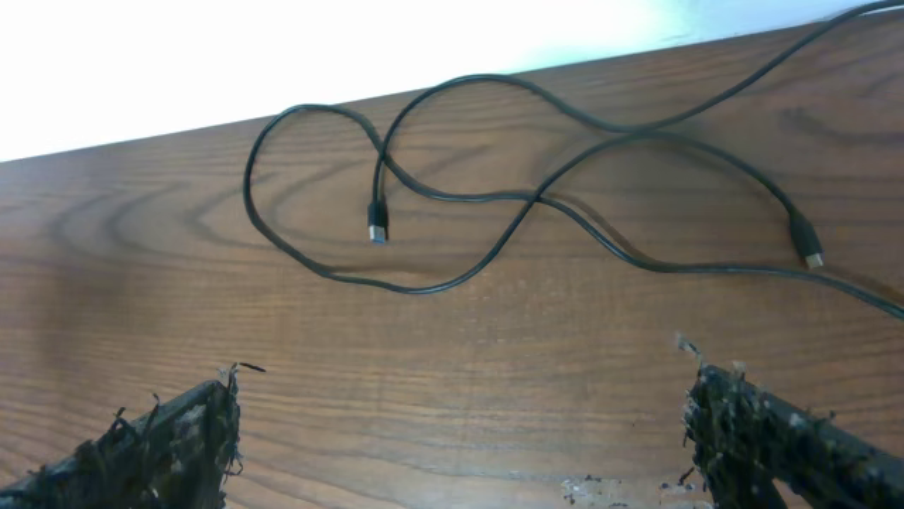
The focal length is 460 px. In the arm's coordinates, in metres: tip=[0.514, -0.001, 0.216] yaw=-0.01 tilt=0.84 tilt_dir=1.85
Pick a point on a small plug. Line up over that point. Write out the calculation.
Small plug: at (377, 212)
Going straight down, the gripper lands at: (551, 425)
Gap right in the image ≈ -0.125 m
Gap up in the image ≈ 0.159 m
Image right, in the arm's axes = (cos(yaw), sin(yaw)) = (cos(-0.01), sin(-0.01)) = (1.000, -0.010)
Image up, in the arm's axes = (-sin(yaw), cos(yaw)) = (0.010, 1.000)
Move = gap right × image right + gap up × image up = -0.125 × (1.000, -0.010) + 0.159 × (0.010, 1.000) = (-0.123, 0.160) m
Goal = tip + move = (0.514, -0.001) + (-0.123, 0.160) = (0.391, 0.159) m
Length of the move = √((-0.123)² + 0.160²) = 0.202 m
Already lined up (within 0.02 m)? 0.202 ≥ 0.02, so no
